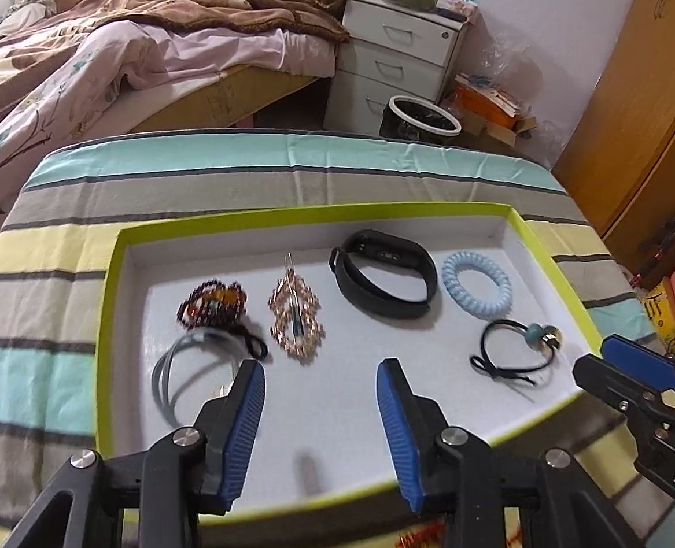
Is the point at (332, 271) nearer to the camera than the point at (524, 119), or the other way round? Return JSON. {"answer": "point at (332, 271)"}
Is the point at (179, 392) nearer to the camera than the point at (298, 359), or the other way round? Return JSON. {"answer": "point at (179, 392)"}
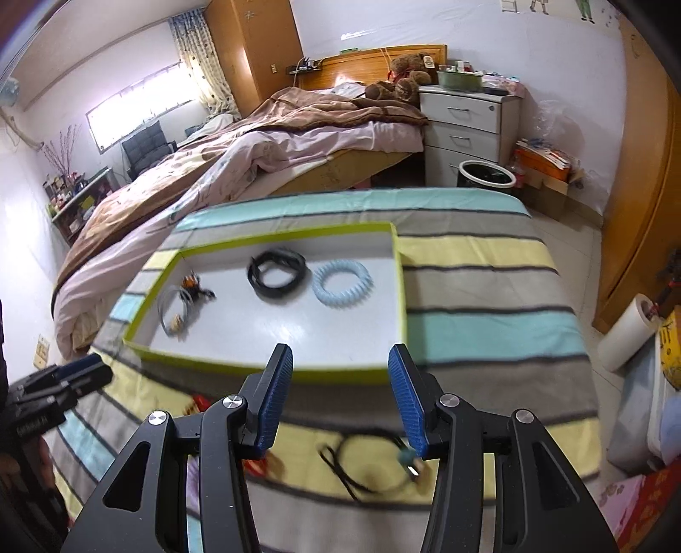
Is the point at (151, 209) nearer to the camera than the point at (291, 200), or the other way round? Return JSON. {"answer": "point at (291, 200)"}
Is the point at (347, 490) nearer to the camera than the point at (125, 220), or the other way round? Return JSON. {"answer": "point at (347, 490)"}
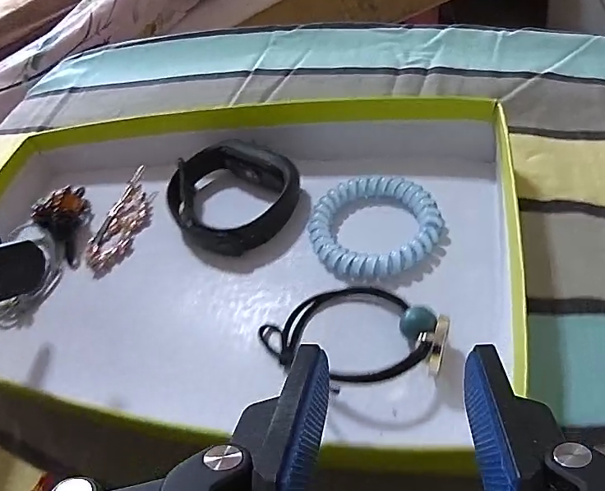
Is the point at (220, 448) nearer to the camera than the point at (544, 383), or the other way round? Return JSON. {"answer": "point at (220, 448)"}
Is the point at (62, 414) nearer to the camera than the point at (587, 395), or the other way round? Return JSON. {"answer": "point at (587, 395)"}
